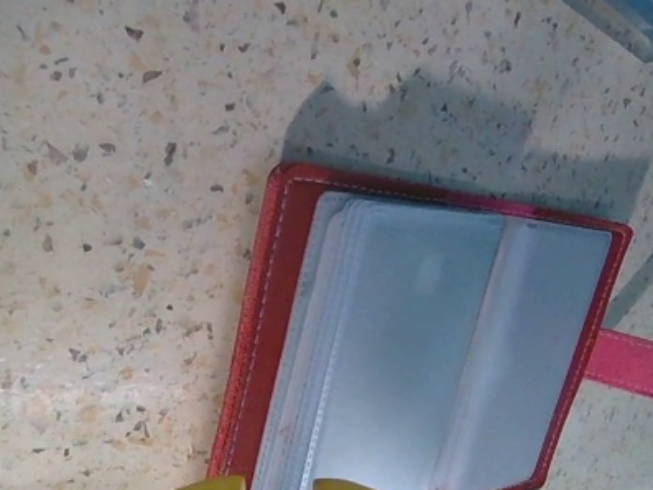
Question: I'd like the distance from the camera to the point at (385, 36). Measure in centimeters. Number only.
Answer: 14.5

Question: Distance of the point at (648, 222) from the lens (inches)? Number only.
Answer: 10.4

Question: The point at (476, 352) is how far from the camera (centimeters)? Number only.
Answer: 19.0

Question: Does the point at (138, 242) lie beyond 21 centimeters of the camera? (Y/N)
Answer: N

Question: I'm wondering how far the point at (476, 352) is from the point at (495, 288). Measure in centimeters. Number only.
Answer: 2.0

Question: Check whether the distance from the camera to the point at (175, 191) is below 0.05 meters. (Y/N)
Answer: N

